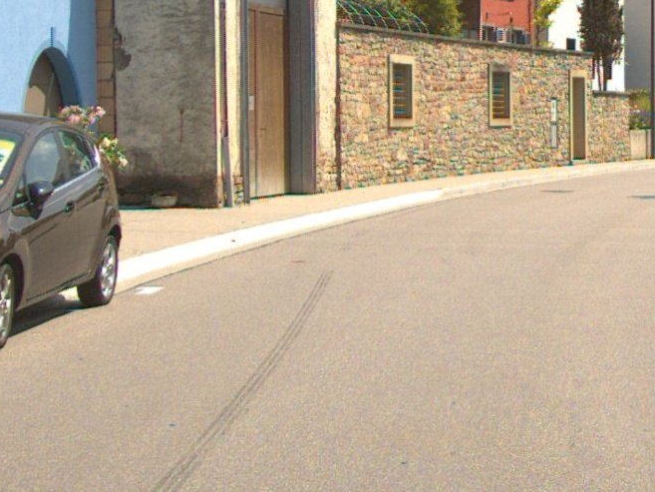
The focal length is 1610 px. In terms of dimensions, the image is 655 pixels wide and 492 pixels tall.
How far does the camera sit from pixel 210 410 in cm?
878

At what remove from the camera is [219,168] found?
24.7 m

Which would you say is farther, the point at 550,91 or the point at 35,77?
the point at 550,91

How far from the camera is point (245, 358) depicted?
10506 mm

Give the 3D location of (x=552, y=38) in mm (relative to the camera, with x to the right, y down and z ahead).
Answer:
(6784, -5983, 48285)

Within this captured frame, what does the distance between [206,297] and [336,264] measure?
126 inches

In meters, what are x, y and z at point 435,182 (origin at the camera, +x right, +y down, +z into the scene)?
(2.18, -1.21, 32.72)

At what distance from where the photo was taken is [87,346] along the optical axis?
11123 millimetres

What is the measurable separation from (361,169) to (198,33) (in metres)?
6.95

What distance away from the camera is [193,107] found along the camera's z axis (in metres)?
24.7

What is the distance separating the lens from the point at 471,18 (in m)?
39.3

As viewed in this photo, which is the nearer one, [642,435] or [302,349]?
[642,435]

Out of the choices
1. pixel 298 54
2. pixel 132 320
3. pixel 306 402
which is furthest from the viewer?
pixel 298 54

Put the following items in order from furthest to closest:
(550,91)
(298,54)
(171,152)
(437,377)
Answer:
(550,91) > (298,54) > (171,152) > (437,377)

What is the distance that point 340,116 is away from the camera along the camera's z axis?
30.0 meters

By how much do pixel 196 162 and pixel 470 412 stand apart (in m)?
16.6

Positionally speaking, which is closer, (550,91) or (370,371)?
(370,371)

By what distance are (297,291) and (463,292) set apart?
1.45m

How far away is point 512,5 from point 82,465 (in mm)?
39460

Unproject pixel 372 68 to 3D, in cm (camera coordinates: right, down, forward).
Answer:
(86, -328, 3138)

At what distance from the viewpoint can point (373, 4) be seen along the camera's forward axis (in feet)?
107

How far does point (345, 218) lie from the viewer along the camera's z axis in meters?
24.1

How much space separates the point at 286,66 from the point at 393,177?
462 centimetres
